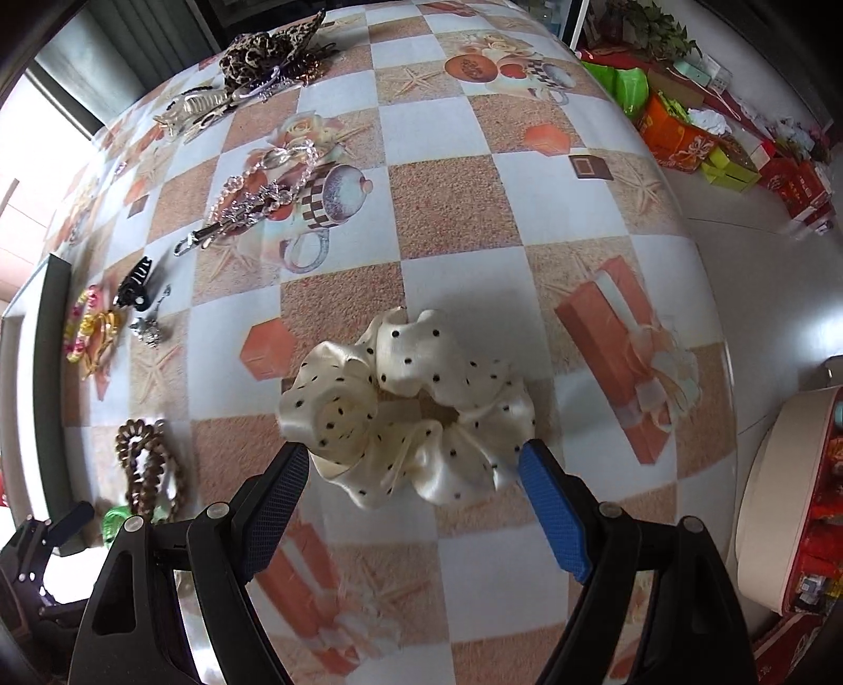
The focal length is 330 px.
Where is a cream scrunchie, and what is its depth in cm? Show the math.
Position in the image: (364, 452)
Edge pixels: (317, 345), (501, 487)
Size in pixels = sqrt((501 - 317)**2 + (487 - 345)**2) = 232 px
Actual size ~ 9.2 cm
Depth = focal length * actual size / size in pixels = 330 * 9.2 / 232 = 13.1 cm
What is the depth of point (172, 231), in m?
0.173
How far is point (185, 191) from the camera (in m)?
0.180
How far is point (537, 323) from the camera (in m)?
0.144
